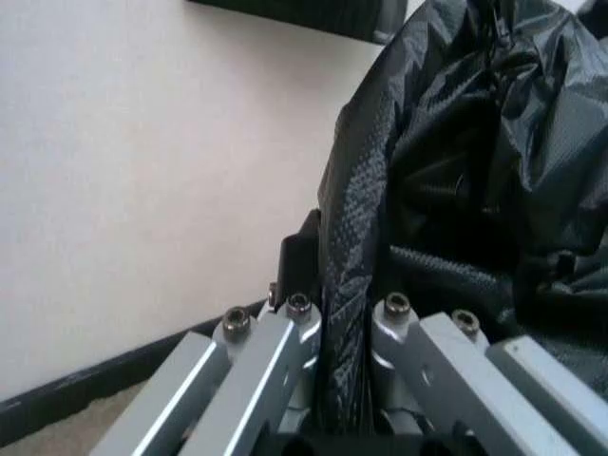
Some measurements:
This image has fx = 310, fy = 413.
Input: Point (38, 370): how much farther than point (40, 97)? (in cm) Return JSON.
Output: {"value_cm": 10.5}
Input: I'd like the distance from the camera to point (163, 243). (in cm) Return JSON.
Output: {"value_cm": 41.3}
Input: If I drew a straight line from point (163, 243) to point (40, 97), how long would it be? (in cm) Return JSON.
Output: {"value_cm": 18.0}
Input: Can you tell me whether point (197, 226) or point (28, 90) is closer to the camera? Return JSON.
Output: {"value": "point (28, 90)"}
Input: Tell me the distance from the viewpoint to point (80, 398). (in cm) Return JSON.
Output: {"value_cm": 41.9}
